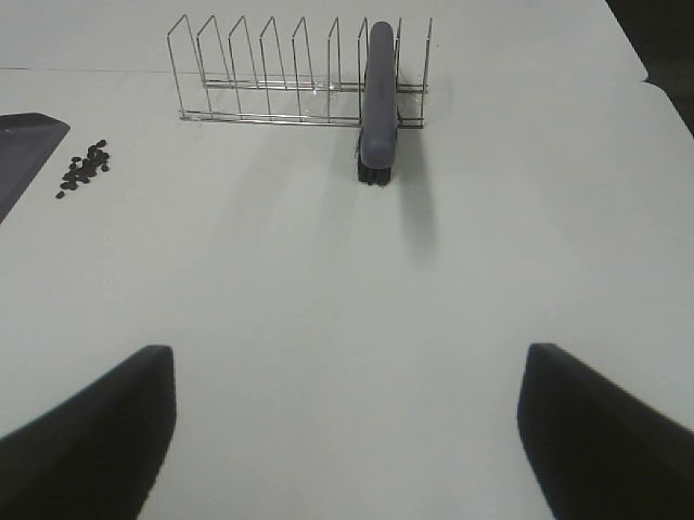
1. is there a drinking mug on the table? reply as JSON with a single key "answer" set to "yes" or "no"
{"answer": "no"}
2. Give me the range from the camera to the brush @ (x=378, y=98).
19.8 in.
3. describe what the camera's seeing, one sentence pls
A pale tabletop with a wire rack holding a dark-handled brush at the back, a small pile of black bean-like pieces beside a grey flat-edged object on the left, and two dark gripper fingers in the foreground.
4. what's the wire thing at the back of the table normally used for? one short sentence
It's normally used to hold flat items such as plates upright.
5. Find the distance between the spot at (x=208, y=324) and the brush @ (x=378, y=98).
10.0 in.
